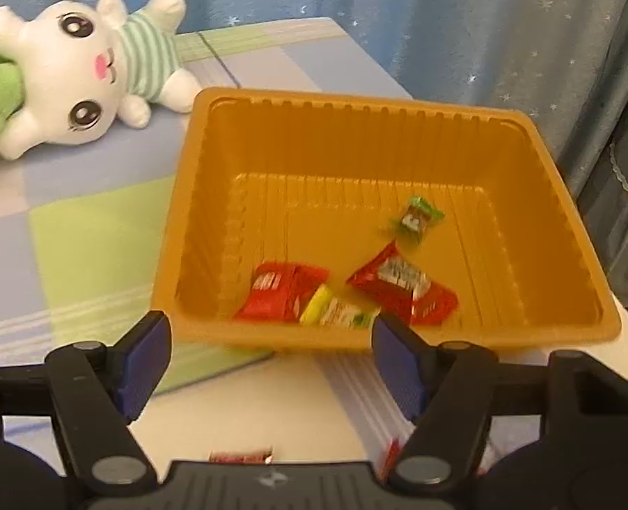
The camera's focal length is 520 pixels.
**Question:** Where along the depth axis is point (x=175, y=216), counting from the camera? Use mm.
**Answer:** Maybe 294 millimeters.

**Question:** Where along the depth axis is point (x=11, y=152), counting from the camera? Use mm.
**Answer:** Maybe 374 millimeters.

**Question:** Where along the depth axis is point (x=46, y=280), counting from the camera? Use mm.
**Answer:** Maybe 327 millimeters.

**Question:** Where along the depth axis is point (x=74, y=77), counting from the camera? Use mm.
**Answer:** Maybe 361 millimeters.

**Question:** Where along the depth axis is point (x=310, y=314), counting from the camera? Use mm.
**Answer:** Maybe 329 millimeters.

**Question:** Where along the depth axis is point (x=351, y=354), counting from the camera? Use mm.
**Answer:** Maybe 330 millimeters.

